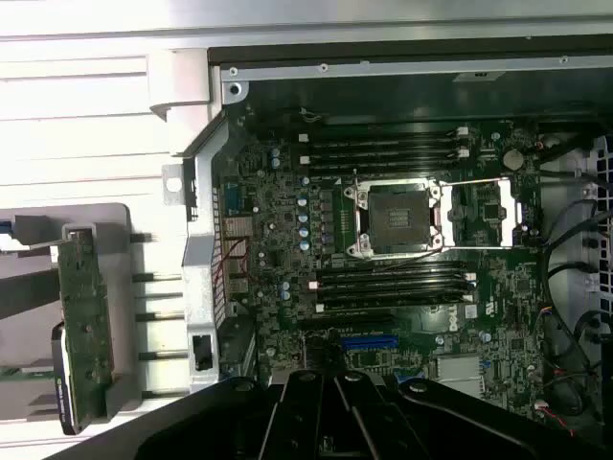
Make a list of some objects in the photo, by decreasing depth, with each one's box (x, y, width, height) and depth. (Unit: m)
black cable: [548, 262, 51, 16], 0.379 m
black cable: [539, 132, 63, 32], 0.376 m
black cable: [574, 310, 36, 30], 0.373 m
black cable: [540, 170, 73, 25], 0.369 m
green computer motherboard: [216, 121, 326, 297], 0.367 m
black cable: [543, 379, 48, 38], 0.360 m
black cable: [541, 209, 72, 159], 0.322 m

